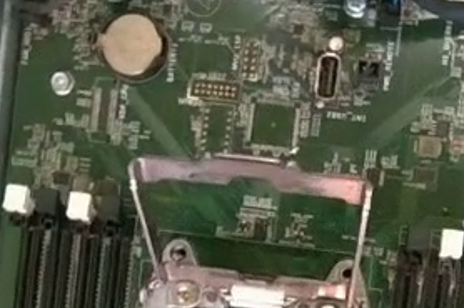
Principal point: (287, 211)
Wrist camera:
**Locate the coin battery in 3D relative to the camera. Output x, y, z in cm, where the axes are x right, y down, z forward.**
-5.0, -5.4, 21.5

